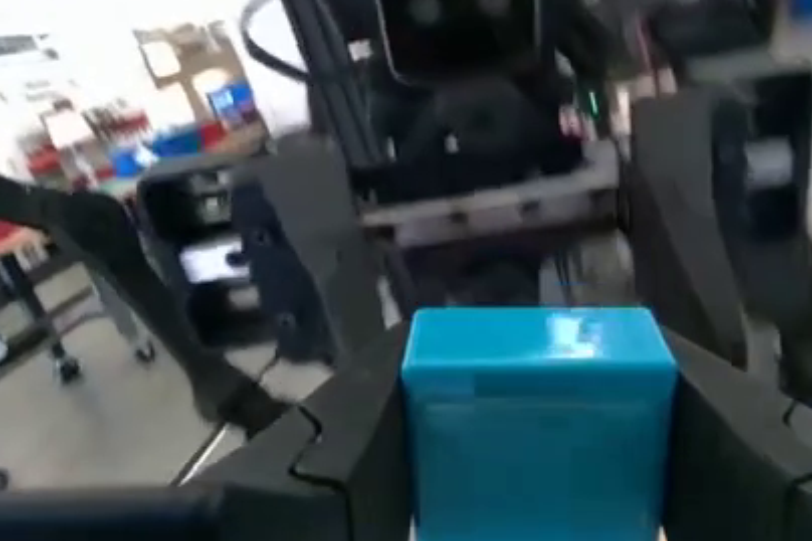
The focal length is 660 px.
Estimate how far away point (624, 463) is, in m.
0.084
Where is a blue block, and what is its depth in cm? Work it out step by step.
Pixel: (539, 385)
Endpoints: (413, 457), (664, 457)
Apparent size = 664 - 413 = 251 px
Physical size: about 3.2 cm
Distance from the camera = focal length * physical size / apparent size = 660 * 3.2 / 251 = 8.4 cm
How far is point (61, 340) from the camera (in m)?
4.303
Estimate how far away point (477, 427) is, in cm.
8.2
